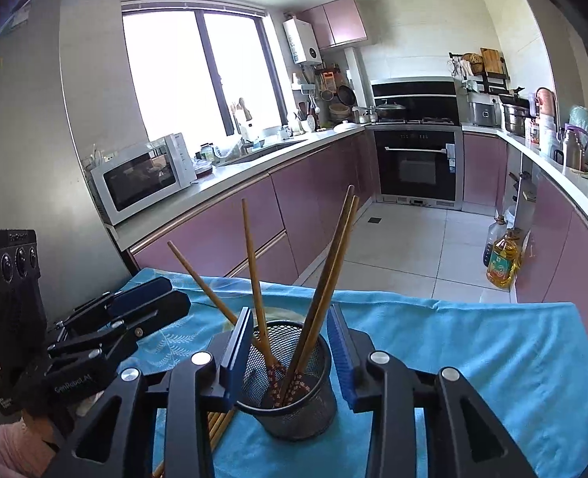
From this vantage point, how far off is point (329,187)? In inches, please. 64.4 inches
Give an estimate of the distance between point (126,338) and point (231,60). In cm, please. 222.0 centimetres
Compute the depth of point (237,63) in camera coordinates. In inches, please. 65.6 inches
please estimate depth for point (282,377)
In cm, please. 18.8 centimetres
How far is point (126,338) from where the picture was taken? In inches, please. 4.0 inches
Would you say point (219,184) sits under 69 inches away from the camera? yes
